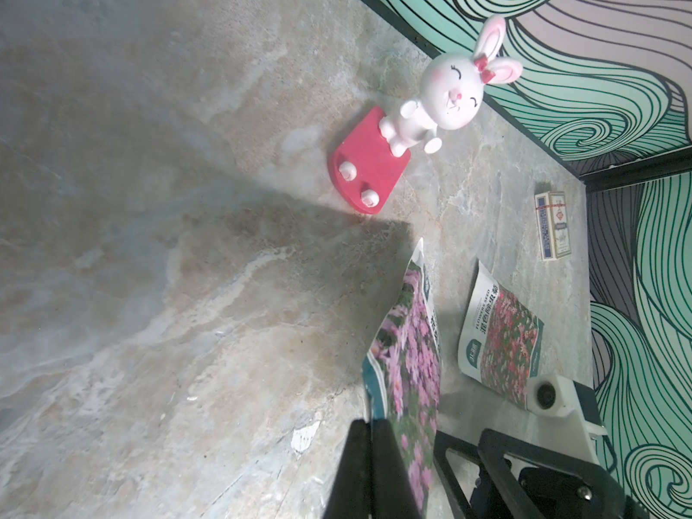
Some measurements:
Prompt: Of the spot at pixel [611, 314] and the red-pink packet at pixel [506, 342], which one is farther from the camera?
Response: The spot at pixel [611, 314]

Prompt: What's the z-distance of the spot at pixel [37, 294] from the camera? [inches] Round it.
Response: Approx. 5 in

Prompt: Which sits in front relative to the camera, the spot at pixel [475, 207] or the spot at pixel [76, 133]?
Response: The spot at pixel [76, 133]

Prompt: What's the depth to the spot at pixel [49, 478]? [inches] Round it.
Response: Approx. 5 in

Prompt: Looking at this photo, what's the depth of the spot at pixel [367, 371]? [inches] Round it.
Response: Approx. 4 in

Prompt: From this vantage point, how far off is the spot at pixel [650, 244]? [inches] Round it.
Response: Approx. 19 in

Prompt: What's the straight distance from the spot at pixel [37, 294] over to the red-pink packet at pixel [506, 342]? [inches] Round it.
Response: Approx. 15 in

